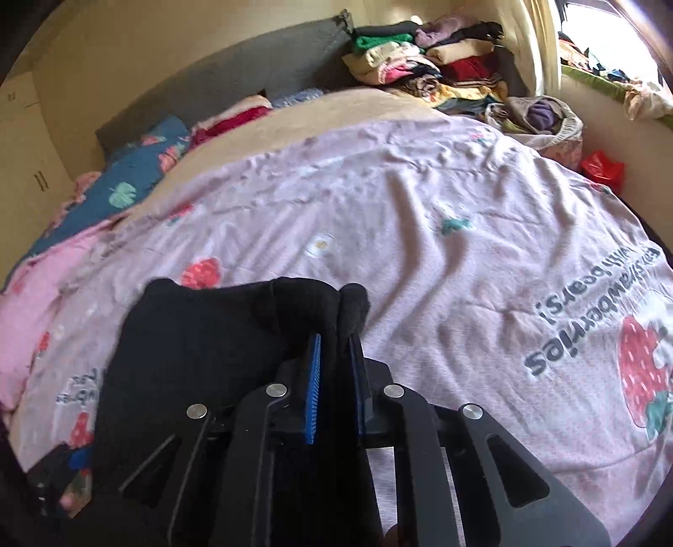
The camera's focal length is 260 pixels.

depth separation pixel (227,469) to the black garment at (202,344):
104 millimetres.
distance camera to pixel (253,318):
153 millimetres.
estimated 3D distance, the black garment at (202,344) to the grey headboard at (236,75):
1884 millimetres.
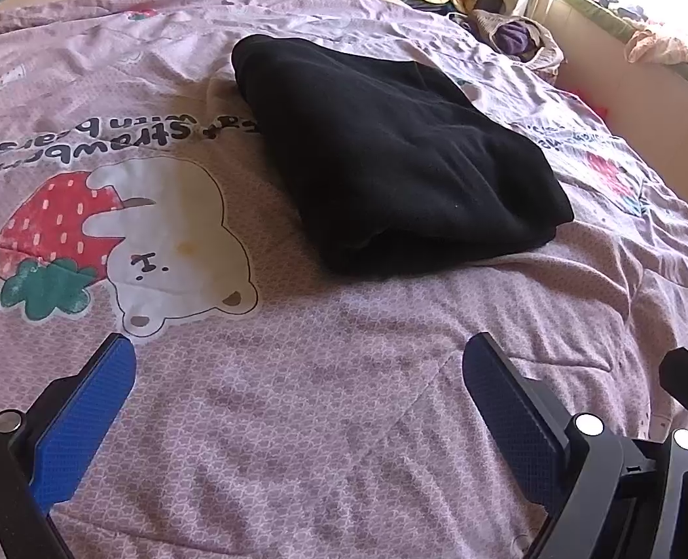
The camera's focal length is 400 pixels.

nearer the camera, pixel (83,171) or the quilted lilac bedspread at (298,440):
The quilted lilac bedspread at (298,440).
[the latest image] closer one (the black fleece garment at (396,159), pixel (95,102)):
The black fleece garment at (396,159).
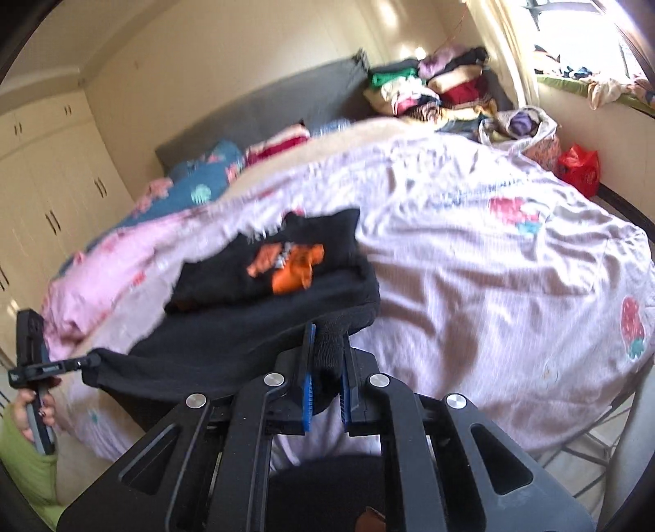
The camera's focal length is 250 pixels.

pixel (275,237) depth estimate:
471 millimetres.
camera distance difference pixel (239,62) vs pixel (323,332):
1542 millimetres.
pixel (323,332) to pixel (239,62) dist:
2605 millimetres.
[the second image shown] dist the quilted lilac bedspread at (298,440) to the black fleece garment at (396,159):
146 millimetres.
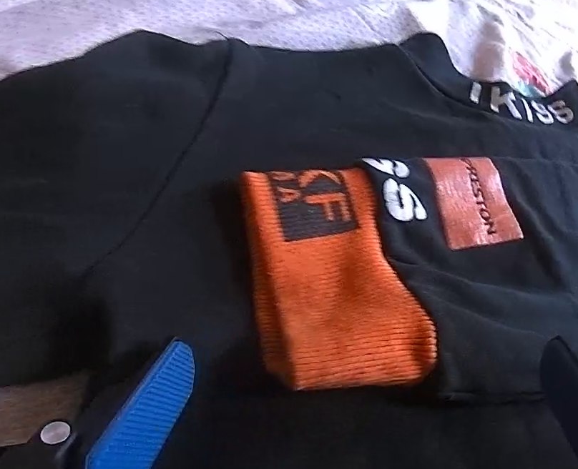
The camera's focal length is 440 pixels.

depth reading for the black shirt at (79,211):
142 millimetres.
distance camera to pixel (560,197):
200 millimetres.
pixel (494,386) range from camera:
136 millimetres.
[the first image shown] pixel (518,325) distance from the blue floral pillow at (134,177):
1149 millimetres.
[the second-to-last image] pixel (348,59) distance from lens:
1612 millimetres.
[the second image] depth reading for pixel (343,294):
210 millimetres.
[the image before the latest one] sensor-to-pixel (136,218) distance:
885 millimetres.
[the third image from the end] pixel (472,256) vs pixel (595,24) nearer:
Pixel (472,256).
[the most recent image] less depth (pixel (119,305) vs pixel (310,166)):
Pixel (119,305).
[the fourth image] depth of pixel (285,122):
190 millimetres.
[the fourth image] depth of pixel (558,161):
219 millimetres.
